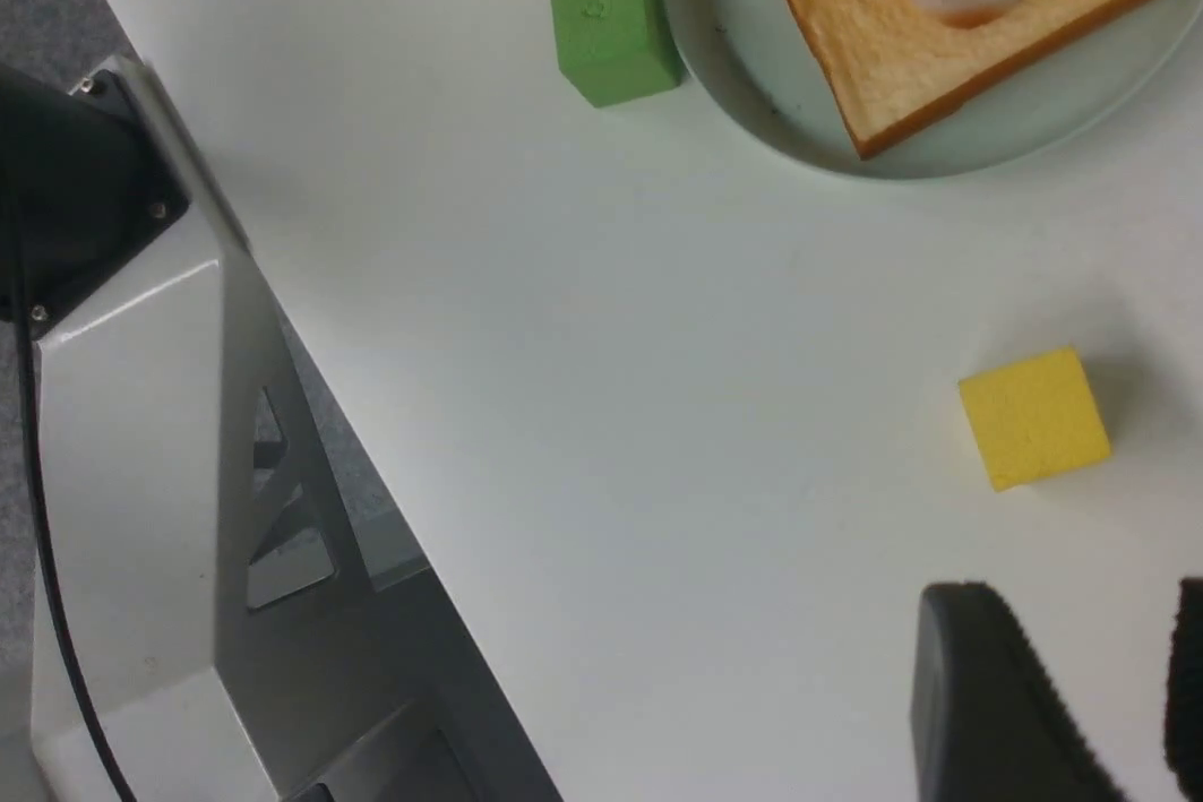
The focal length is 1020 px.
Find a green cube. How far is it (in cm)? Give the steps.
Pixel: (619, 59)
Opposite edges: (556, 50), (670, 35)
Size in the image = sqrt((670 - 556)^2 + (50 - 35)^2) = 115 px
Real size: about 4.0 cm
Depth = focal length * real size / size in the image = 1020 * 4.0 / 115 = 35.5 cm
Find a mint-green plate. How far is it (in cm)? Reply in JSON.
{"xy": [735, 28], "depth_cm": 37.5}
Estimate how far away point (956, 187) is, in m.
0.349
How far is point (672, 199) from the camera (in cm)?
38.1
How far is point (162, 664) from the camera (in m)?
0.518
